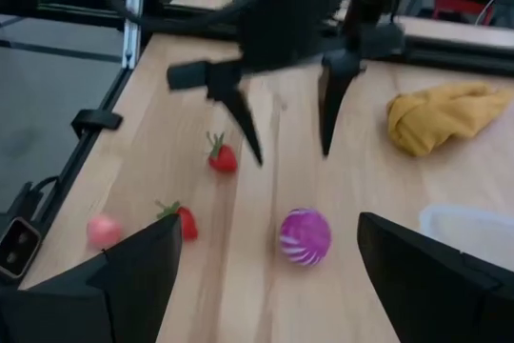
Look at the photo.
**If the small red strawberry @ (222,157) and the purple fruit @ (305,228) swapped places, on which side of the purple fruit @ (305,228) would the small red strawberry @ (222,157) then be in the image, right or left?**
right

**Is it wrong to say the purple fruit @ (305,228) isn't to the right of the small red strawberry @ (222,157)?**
yes

